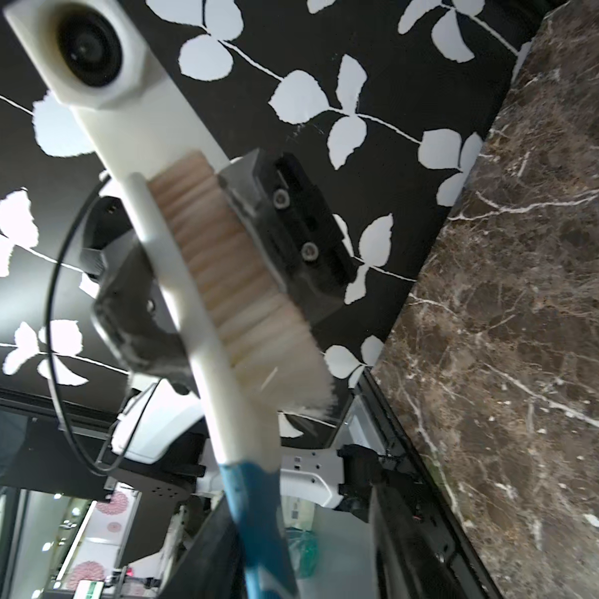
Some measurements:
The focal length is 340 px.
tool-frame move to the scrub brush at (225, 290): 0.021 meters to the left; 0.053 meters up; 0.017 meters forward
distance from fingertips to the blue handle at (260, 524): 0.023 meters
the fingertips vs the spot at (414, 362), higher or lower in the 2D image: lower
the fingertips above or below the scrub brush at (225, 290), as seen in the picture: below
